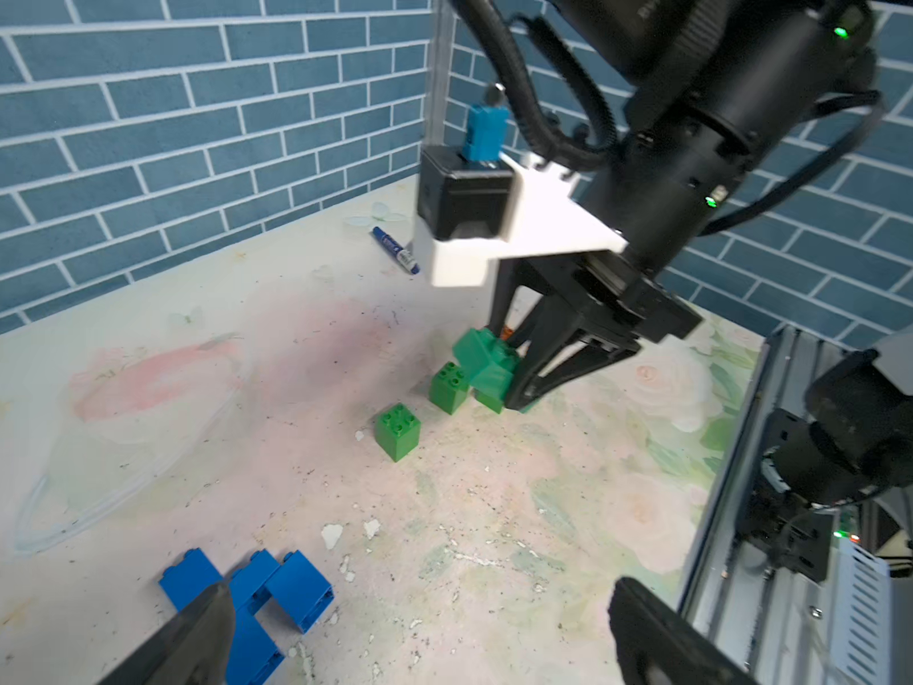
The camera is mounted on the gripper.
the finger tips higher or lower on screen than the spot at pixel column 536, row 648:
Higher.
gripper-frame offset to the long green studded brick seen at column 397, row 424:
Left by 1 in, down by 5 in and forward by 10 in.
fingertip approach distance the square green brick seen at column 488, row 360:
6 in.
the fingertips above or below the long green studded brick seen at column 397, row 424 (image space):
Below.
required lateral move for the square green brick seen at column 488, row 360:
Right.
